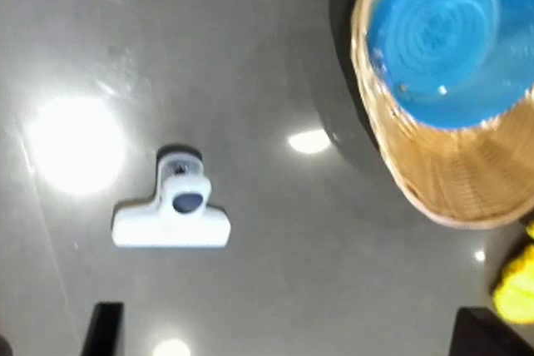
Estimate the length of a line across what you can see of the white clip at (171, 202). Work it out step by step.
Actual size ≈ 7.5 cm
Opposite edges: (171, 145), (171, 247)
Size in pixels = 247 - 145 = 102 px
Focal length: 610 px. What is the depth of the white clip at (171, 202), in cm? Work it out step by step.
Depth = focal length · actual size / size in pixels = 610 · 7.5 / 102 = 44.9 cm
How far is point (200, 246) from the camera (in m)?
0.478
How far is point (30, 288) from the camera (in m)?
0.465
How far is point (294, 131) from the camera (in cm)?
45.2
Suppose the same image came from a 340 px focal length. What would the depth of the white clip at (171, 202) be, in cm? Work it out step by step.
Depth = focal length · actual size / size in pixels = 340 · 7.5 / 102 = 25.0 cm
